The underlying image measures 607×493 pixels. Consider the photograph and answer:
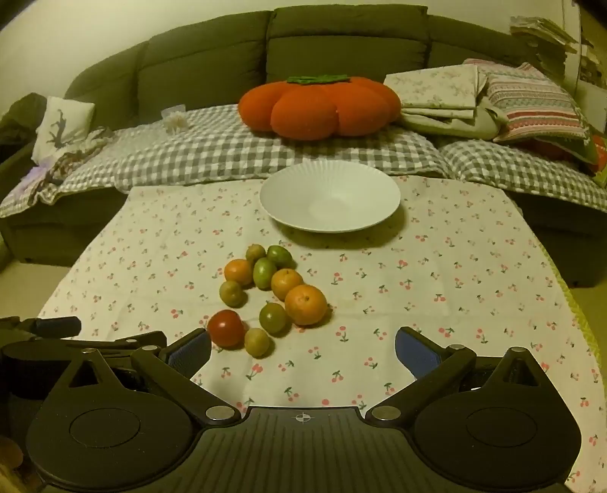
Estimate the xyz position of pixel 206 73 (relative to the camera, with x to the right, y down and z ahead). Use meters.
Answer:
(-0.372, -0.713, 0.852)

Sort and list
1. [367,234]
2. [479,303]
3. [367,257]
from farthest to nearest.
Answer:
[367,234]
[367,257]
[479,303]

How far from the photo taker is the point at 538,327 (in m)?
0.242

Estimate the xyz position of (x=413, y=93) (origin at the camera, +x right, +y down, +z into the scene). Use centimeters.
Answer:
(28.9, -45.0, 61.6)

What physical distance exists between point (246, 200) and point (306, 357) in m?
0.308

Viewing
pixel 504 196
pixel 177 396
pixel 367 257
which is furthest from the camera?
pixel 504 196

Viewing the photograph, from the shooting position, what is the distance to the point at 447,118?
22.15 inches

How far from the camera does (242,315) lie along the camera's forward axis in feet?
0.980

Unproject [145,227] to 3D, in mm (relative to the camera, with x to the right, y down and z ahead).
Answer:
(-283, -62, 446)

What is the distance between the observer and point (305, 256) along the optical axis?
1.191 feet

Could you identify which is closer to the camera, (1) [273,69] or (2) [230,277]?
(2) [230,277]

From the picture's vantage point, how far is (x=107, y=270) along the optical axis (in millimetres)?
369

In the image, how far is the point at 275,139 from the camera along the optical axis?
53.9cm

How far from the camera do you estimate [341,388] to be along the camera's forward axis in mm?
231

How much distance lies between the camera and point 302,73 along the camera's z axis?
2.751 feet

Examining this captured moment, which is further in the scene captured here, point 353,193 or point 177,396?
point 353,193

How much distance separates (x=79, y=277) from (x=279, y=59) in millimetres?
938

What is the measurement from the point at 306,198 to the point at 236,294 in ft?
0.721

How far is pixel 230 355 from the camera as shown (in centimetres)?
26.2

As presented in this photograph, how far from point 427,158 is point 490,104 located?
12.54 inches

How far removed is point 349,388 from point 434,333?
0.349 ft

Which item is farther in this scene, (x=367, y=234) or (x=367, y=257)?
(x=367, y=234)

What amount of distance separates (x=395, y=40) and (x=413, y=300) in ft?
3.052
